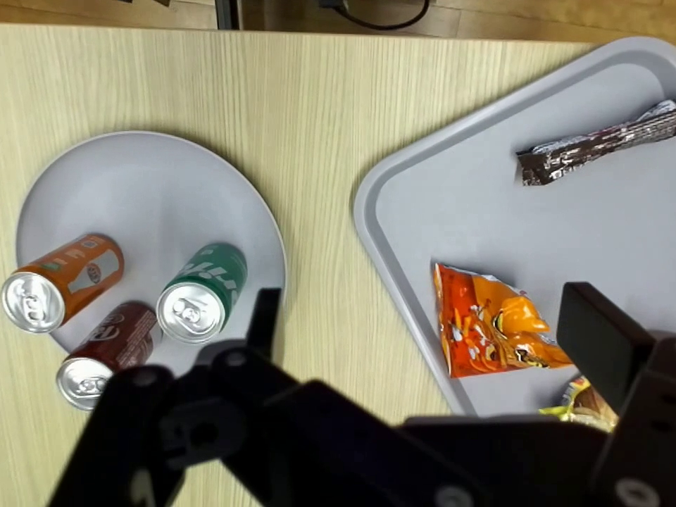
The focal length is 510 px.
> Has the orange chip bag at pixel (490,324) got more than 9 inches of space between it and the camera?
Yep
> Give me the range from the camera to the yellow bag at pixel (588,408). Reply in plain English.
The camera is 20.0 inches from the yellow bag at pixel (588,408).
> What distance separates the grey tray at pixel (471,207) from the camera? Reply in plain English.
It's about 18.8 inches away.
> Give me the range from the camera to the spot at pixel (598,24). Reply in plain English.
Close to 42.4 inches.
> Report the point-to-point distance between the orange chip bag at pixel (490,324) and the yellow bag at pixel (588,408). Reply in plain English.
roughly 6.1 inches
